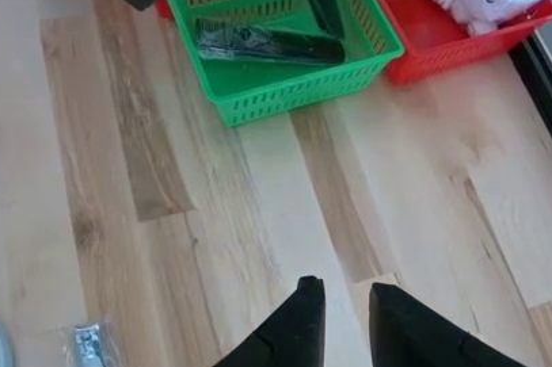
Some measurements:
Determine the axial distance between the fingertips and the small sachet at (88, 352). Still 13.7 cm.
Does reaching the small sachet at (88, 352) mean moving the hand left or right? Left, that's it.
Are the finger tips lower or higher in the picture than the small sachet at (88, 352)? In the picture, the finger tips appear higher than the small sachet at (88, 352).
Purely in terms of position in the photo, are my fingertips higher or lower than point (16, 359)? In the photo, the fingertips appear higher than point (16, 359).
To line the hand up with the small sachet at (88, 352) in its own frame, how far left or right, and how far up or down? The gripper should go 14.9 cm to the left and 12.2 cm down.
